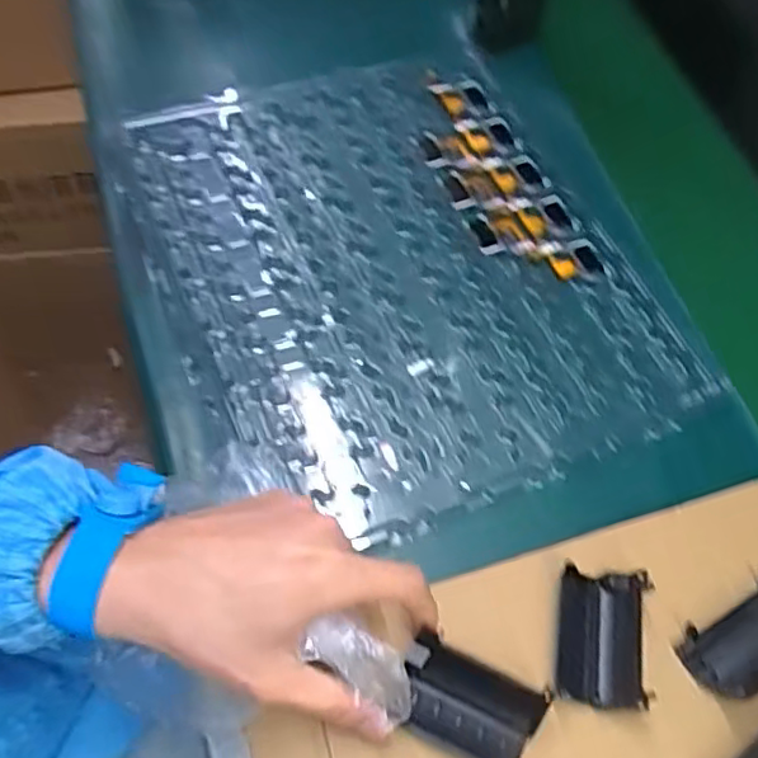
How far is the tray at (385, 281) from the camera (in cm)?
50.2
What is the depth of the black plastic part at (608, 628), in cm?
38.2
